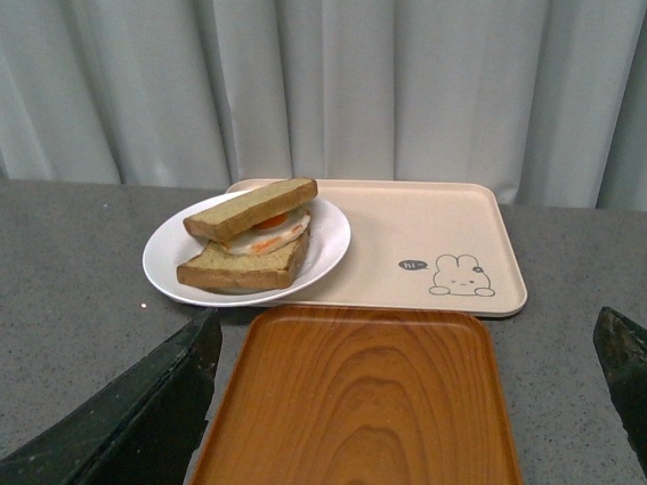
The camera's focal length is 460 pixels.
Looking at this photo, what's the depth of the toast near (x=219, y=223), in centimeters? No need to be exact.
47 centimeters
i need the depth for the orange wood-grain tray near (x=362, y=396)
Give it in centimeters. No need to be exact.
37 centimeters
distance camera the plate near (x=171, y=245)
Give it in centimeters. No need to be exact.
52 centimeters
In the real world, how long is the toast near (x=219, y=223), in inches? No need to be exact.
6 inches
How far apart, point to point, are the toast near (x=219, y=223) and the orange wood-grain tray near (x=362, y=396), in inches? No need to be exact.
9 inches
